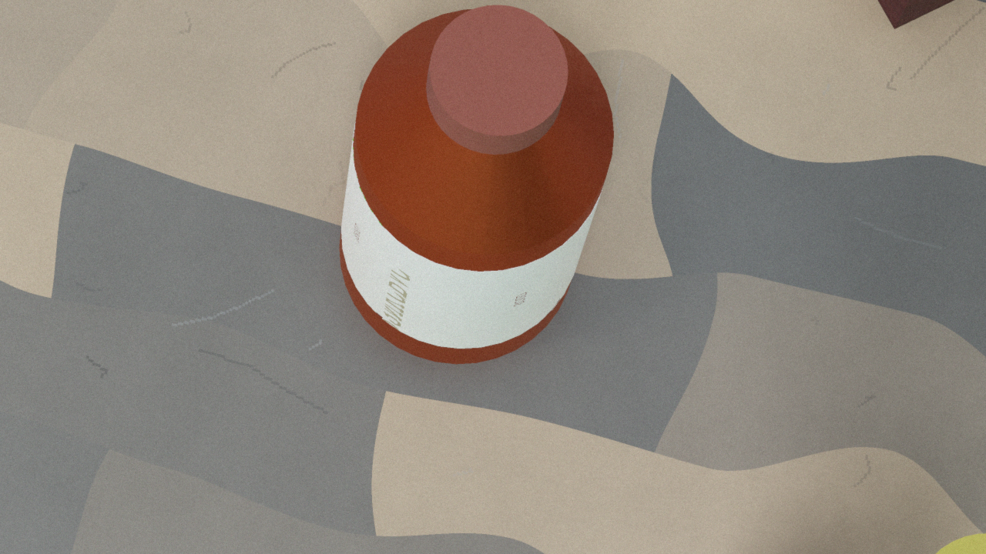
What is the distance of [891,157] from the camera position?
40.49 inches

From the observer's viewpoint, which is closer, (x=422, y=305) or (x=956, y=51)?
(x=422, y=305)

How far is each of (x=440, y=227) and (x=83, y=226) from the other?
0.433ft

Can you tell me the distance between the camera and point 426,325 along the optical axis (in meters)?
0.98

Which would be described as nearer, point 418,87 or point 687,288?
point 418,87

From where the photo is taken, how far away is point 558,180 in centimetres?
90.7

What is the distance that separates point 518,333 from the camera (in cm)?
99.0

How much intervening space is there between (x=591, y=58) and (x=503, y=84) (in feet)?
0.49

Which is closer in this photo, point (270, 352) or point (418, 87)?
point (418, 87)

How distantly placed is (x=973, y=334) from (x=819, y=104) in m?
0.07

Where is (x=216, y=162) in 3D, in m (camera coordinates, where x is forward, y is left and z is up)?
(1.015, 0.069, 0.028)

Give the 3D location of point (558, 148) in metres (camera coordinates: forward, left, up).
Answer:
(0.903, -0.015, 0.029)

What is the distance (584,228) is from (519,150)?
53mm

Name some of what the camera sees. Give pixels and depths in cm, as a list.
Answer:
- bottle [472, 183]: 90.0 cm

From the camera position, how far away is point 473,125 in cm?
87.8

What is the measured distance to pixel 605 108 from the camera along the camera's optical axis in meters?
0.92

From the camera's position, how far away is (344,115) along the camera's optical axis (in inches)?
40.18

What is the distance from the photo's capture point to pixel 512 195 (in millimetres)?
903
